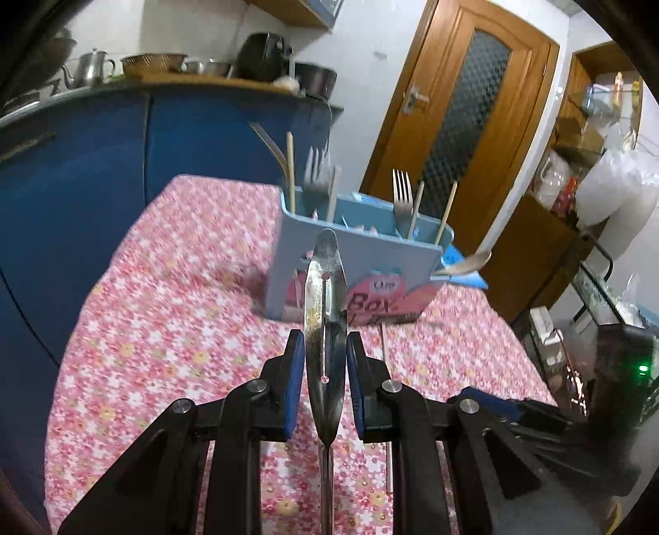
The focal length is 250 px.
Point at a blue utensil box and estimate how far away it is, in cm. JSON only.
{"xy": [391, 263], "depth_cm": 21.4}
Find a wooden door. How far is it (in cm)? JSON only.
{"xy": [465, 123], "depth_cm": 108.4}
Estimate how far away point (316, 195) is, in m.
0.227
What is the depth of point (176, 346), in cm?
17.9
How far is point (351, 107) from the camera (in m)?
1.286
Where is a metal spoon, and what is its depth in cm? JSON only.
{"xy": [325, 312], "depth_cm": 12.0}
